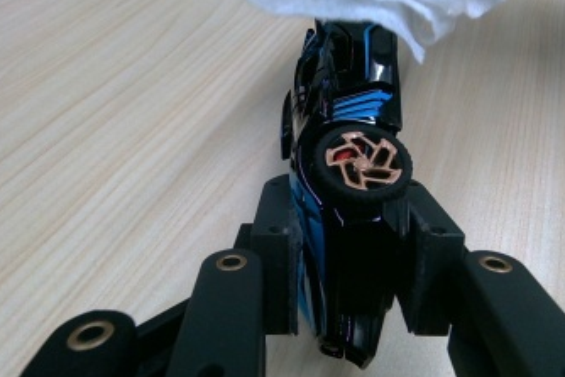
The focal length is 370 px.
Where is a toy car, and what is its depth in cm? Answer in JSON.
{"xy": [351, 164], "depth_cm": 6.8}
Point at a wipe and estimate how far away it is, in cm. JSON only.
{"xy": [416, 5], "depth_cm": 10.8}
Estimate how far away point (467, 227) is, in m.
0.145
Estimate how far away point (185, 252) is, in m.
0.140
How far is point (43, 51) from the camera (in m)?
0.225
